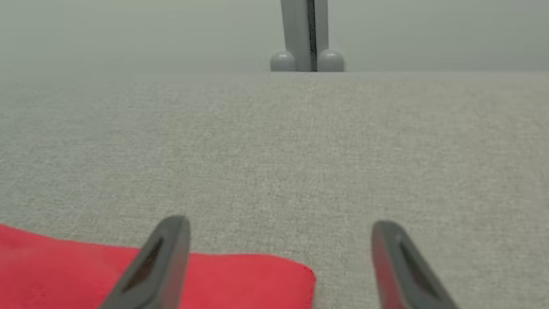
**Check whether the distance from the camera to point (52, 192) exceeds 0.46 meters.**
No

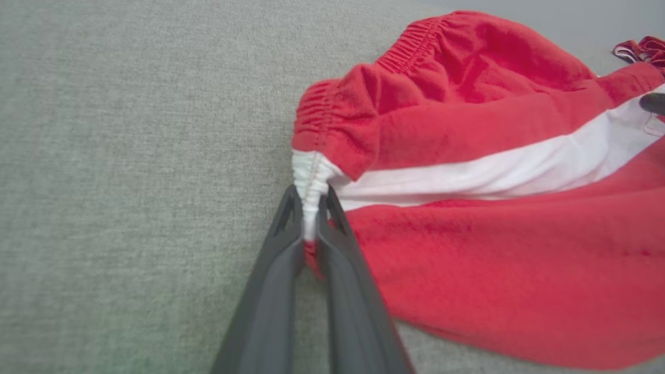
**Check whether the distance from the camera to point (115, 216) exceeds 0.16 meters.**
No

